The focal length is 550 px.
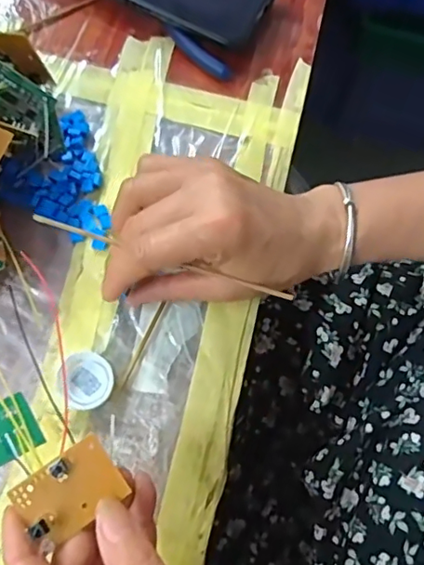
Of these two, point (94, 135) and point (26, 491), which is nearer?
point (26, 491)

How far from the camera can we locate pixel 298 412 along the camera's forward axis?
392mm

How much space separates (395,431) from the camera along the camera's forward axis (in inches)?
13.69

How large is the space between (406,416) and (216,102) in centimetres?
24.3

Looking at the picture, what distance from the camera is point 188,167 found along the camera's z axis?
29.2 cm

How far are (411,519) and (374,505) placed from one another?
0.073ft

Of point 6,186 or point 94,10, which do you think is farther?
point 94,10

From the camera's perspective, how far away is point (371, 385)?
376 millimetres

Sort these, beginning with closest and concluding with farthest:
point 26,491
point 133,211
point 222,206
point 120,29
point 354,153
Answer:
1. point 26,491
2. point 222,206
3. point 133,211
4. point 120,29
5. point 354,153

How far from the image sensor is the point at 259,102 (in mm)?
383

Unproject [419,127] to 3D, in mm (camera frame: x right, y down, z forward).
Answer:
(456, -340, 1184)

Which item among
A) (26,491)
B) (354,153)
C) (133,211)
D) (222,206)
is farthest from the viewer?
(354,153)

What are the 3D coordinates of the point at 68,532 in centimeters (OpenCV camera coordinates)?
(-6.0, 10.5, 24.1)

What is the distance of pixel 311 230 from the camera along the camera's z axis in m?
0.302

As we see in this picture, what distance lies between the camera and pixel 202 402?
31.5cm

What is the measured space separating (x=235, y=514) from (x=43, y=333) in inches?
7.88

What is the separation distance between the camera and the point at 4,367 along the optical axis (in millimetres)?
315

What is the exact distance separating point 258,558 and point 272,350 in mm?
143

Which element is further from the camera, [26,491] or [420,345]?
[420,345]

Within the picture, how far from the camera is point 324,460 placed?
36.1 centimetres

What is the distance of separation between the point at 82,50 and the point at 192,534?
322 mm

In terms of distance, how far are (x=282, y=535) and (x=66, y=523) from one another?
0.678 ft

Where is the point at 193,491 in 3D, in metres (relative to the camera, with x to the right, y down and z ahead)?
(-0.009, 0.111, 0.302)
